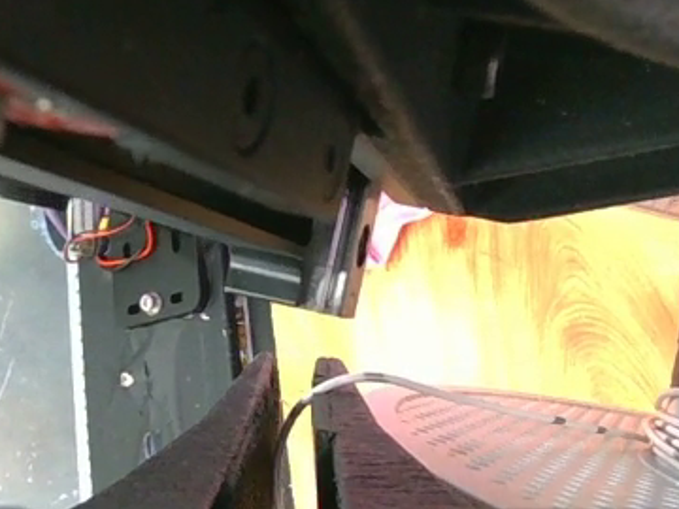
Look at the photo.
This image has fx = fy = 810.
The z-distance from the camera to point 551,229 is 14.8 inches.
In camera coordinates, point 502,357 has a depth of 15.0 inches.
The camera sees point 114,325 at a depth of 20.2 inches.
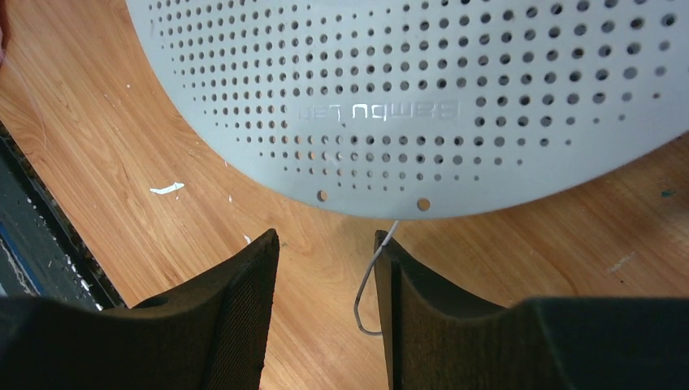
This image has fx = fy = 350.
The z-distance from the camera to point 113,191 is 10.1 inches.
In camera coordinates, point 46,253 has a depth of 12.4 inches.
The camera sees point 117,51 at a depth of 9.1 inches.
